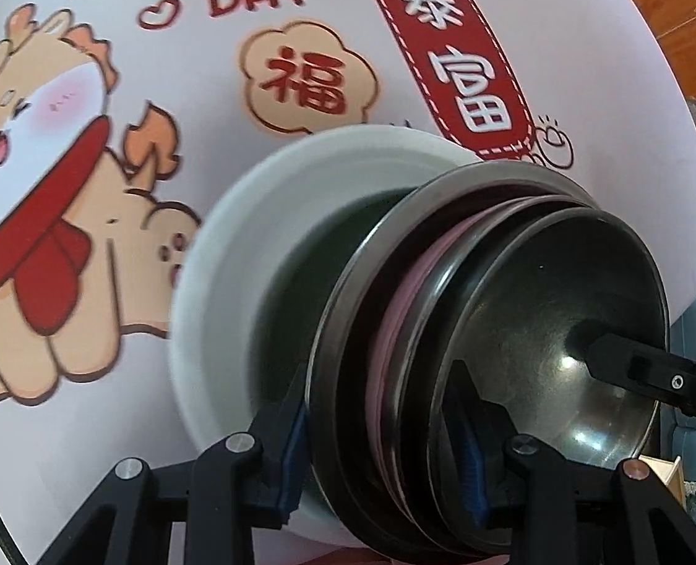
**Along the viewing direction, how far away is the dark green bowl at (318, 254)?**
16.2 centimetres

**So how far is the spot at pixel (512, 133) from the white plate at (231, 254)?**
20.7 centimetres

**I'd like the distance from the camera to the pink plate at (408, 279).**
9.7 centimetres

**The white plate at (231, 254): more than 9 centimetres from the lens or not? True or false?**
true

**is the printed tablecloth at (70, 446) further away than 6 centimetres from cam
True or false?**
true

